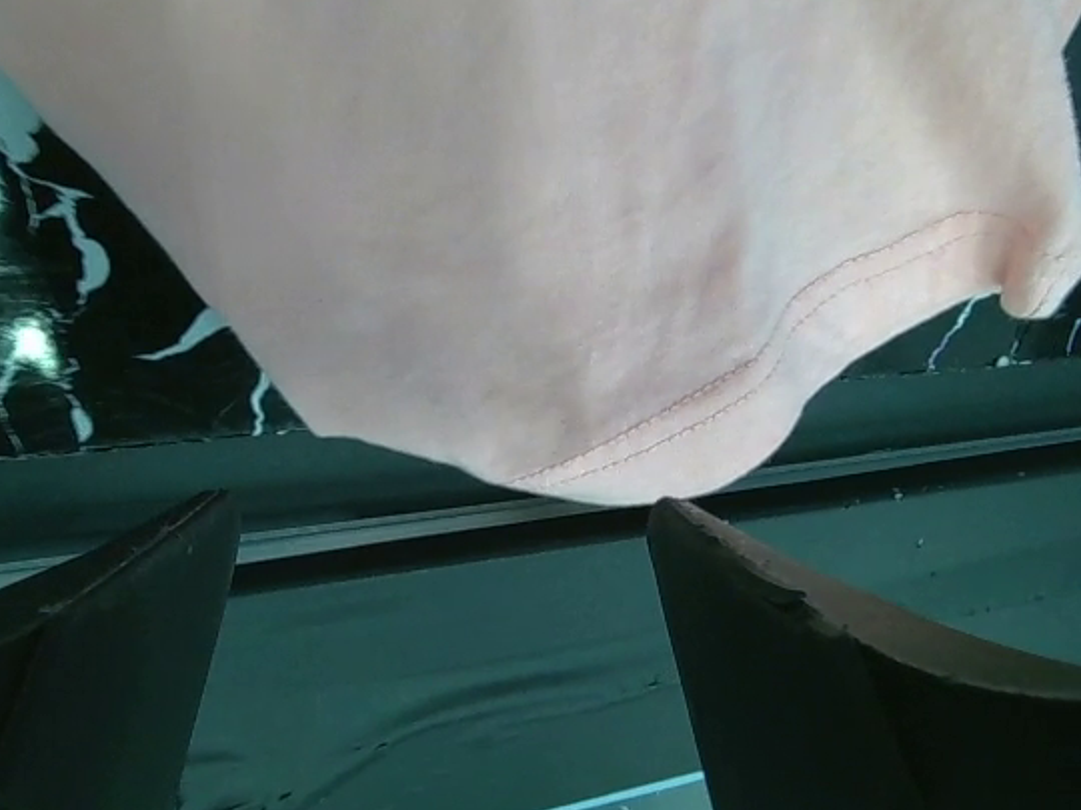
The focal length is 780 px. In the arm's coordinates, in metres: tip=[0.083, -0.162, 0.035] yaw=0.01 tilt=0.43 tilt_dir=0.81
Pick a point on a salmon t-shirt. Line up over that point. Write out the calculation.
Salmon t-shirt: pixel (553, 209)
Spot straight below the gripper: (404, 443)
Error right in the image ≈ 0.031 m
Error up in the image ≈ 0.050 m
Image right, in the arm's axes = (cos(yaw), sin(yaw)) = (cos(0.01), sin(0.01)) = (1.000, 0.010)
Image up, in the arm's axes = (-sin(yaw), cos(yaw)) = (-0.010, 1.000)
Move = error right * image right + error up * image up = 0.031 * (1.000, 0.010) + 0.050 * (-0.010, 1.000) = (0.030, 0.050) m
Target = tip + move = (0.083, -0.162) + (0.030, 0.050) = (0.113, -0.112) m
Length of the move = sqrt(0.030^2 + 0.050^2) = 0.058 m
Already lined up (within 0.02 m)? 0.058 >= 0.02, so no
